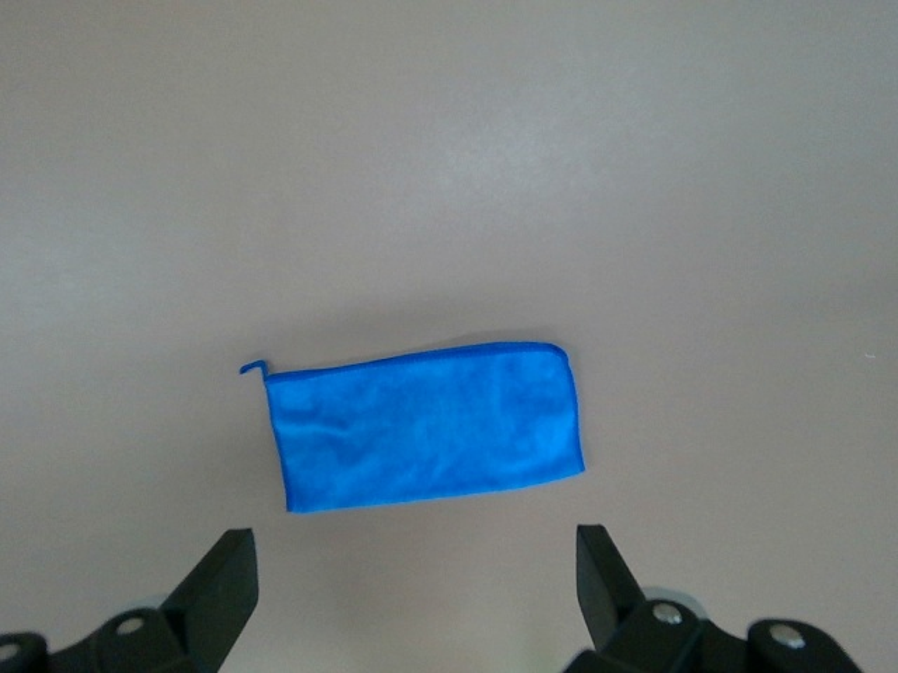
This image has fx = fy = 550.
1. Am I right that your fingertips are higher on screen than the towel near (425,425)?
No.
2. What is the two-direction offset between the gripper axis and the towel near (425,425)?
0.012 metres left / 0.066 metres down.
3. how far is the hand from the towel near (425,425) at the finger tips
0.363 metres.
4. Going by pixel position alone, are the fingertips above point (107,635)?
Yes.
